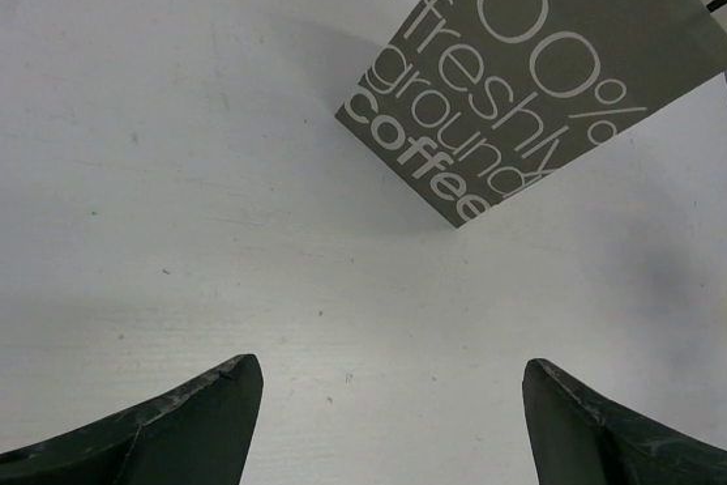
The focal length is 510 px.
> Robot, how far forward along the gripper's pointing direction is the bag seen at (x=494, y=86) from your fingertips (centimeters)?
20 cm.
> Within 4 cm, is the end effector aimed at the bag seen at (x=494, y=86)? True or false?
False.
